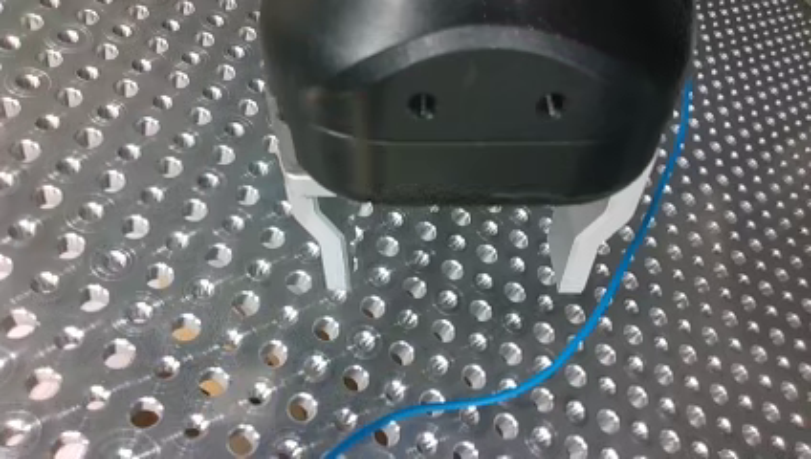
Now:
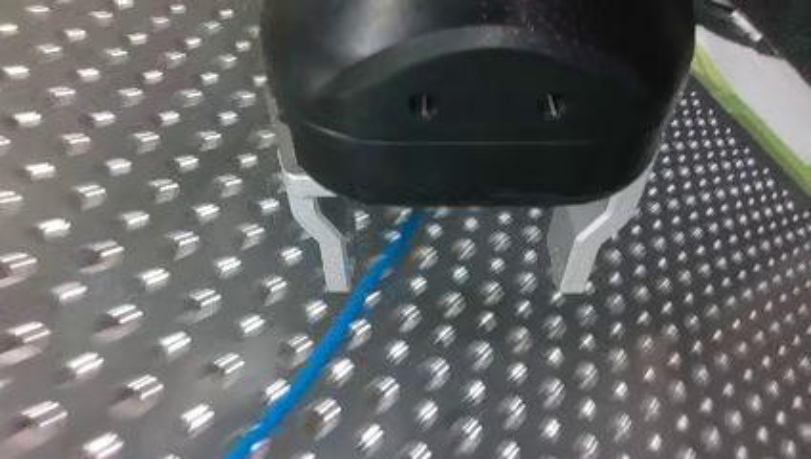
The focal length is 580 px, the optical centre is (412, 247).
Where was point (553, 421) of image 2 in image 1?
[726, 193]
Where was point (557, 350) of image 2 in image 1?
[719, 157]
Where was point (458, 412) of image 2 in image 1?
[679, 187]
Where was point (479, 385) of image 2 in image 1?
[685, 175]
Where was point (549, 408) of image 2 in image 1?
[723, 186]
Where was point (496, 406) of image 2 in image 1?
[696, 185]
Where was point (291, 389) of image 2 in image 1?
hidden
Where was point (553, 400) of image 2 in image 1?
[724, 183]
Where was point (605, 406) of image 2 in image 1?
[750, 186]
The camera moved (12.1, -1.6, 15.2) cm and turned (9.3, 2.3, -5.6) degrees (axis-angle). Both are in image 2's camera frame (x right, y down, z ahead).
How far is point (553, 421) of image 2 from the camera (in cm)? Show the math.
In image 1: (726, 193)
Lens distortion: small
Without the rotation = (726, 193) rotated by (-9.3, -2.3, 5.6) degrees = (696, 317)
Disparity in x = 696 − 553 = 143 px
Pixels from centre = 696 − 412 = 284 px
Depth = (focal length × move right − pixels from centre × move ahead) / disparity = (580 × 12.1 − 284 × 15.2) / 143 = (7018 − 4316.8) / 143 = 2701.2 / 143 = 18.9 cm
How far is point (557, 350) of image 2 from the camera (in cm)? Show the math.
In image 1: (719, 157)
Lens distortion: small
Without the rotation = (719, 157) rotated by (-9.3, -2.3, 5.6) degrees = (690, 281)
Disparity in x = 690 − 557 = 133 px
Pixels from centre = 690 − 412 = 278 px
Depth = (focal length × move right − pixels from centre × move ahead) / disparity = (580 × 12.1 − 278 × 15.2) / 133 = (7018 − 4225.6) / 133 = 2792.4 / 133 = 21.0 cm
